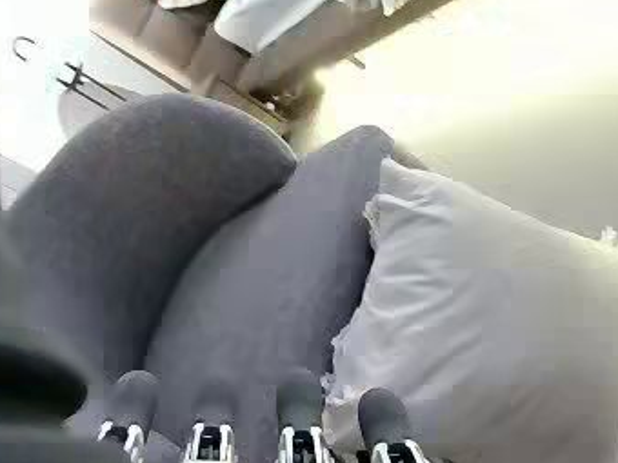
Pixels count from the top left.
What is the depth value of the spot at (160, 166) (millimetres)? Approximately 1127 mm.
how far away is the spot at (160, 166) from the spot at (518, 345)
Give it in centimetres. Approximately 73.8 cm.
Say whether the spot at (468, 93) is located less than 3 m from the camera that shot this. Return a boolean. True
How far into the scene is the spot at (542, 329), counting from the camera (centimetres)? Approximately 72.6 cm.
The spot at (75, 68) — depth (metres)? Approximately 2.054 m.
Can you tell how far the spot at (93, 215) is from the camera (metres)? Approximately 1.198 m.
